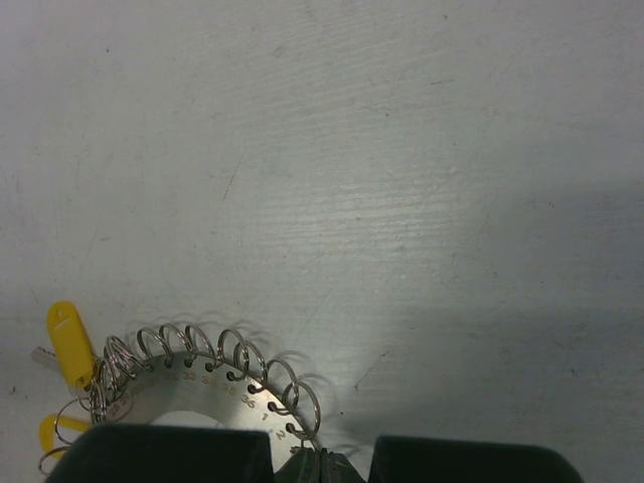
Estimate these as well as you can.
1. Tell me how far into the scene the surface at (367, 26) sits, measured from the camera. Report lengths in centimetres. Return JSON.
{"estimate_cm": 14}
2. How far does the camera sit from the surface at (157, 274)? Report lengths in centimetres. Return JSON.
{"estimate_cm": 18}
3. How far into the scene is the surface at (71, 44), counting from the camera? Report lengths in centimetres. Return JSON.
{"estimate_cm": 19}
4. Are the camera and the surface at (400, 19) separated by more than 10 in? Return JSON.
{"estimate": false}
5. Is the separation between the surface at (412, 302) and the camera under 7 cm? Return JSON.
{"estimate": false}
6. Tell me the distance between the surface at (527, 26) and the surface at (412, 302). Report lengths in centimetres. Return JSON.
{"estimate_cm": 10}
